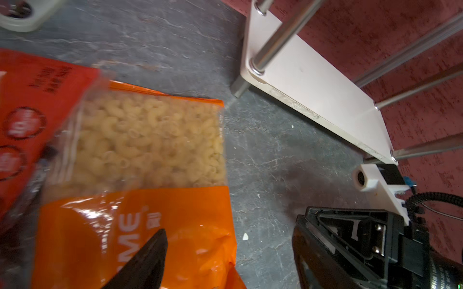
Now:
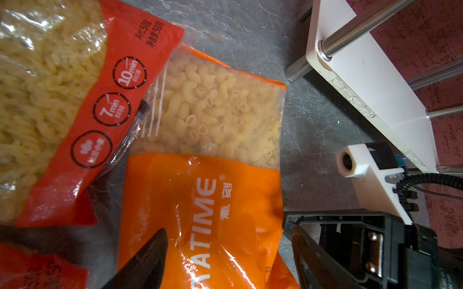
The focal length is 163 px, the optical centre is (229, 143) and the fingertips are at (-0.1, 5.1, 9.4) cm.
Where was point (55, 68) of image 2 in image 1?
out of view
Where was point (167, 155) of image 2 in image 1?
[79, 199]
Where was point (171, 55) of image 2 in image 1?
[84, 96]
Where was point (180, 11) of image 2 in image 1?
[110, 49]
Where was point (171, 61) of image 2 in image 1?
[87, 101]
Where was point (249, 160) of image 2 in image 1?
[188, 182]
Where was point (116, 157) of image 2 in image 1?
[18, 210]
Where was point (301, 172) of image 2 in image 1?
[257, 182]
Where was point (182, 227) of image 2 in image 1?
[105, 271]
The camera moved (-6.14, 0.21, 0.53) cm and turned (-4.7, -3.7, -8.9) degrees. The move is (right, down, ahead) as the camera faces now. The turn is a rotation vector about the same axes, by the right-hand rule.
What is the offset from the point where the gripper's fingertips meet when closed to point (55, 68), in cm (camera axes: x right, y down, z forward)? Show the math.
Match in image 1: out of view, so can't triangulate
Depth by eye ≈ 10.2 cm
Right of the camera ≈ -11.0 cm
Down from the camera ≈ -4.4 cm
Offset = (right, down, depth) − fingertips = (-11.0, -4.4, 10.2) − (-0.1, 5.1, 9.4) = (-10.9, -9.5, 0.8) cm
Is that point where the fingertips would close? no
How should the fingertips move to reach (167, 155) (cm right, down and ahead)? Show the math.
Match in image 1: (79, 199)
Lens distortion: small
Corrected for the turn = (79, 199) rotated by (4.7, 3.7, 8.9) degrees = (95, 161)
Shift in x = 95 − 167 = -72 px
Pixels from centre = 95 − 229 = -134 px
Depth = (focal length × move right − pixels from centre × move ahead) / shift = (163 × (-6.14) − (-134) × 0.53) / (-72) = (-1000.82 − (-71.02)) / (-72) = -929.8 / (-72) = 12.9 cm
Right of the camera = (x − centre x) × depth / focal length = (167 − 229) × 12.9 / 163 = -4.9 cm
Down from the camera = (y − centre y) × depth / focal length = (155 − 143) × 12.9 / 163 = 0.9 cm
Offset = (right, down, depth) − fingertips = (-4.9, 0.9, 12.9) − (-0.1, 5.1, 9.4) = (-4.8, -4.2, 3.5) cm
Is that point where the fingertips would close? no
